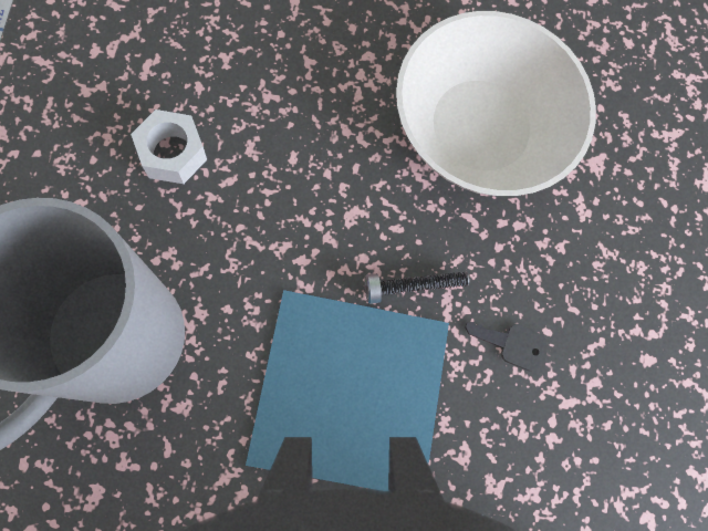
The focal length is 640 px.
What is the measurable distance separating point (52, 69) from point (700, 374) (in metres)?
0.390

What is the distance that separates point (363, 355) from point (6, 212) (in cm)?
17.5

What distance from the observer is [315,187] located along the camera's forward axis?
1.141ft

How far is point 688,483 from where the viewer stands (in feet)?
1.073

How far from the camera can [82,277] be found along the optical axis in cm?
31.0

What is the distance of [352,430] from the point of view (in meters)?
0.316

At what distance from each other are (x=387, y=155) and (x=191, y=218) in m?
0.113

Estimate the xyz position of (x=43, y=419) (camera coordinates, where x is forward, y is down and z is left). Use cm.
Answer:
(30.5, 7.4, 14.9)

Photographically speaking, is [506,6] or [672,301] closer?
[672,301]

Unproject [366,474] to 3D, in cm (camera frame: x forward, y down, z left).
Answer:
(31.1, 10.2, -0.6)

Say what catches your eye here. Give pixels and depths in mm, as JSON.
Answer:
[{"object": "tile", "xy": [347, 386], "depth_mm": 321}, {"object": "bolt", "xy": [410, 284], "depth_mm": 329}, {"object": "bowl", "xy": [496, 103], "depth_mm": 367}, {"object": "nut", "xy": [162, 131], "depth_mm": 338}, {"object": "key", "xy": [513, 344], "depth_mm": 333}, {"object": "mug", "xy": [44, 319], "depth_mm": 303}]

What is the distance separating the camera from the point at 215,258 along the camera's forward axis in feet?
1.092

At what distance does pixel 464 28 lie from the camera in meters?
0.351

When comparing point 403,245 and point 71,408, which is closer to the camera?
point 71,408

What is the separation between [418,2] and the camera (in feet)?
1.257

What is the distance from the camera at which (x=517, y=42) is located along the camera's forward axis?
358 mm

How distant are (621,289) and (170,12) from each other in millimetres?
298

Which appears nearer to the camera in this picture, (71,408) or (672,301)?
(71,408)
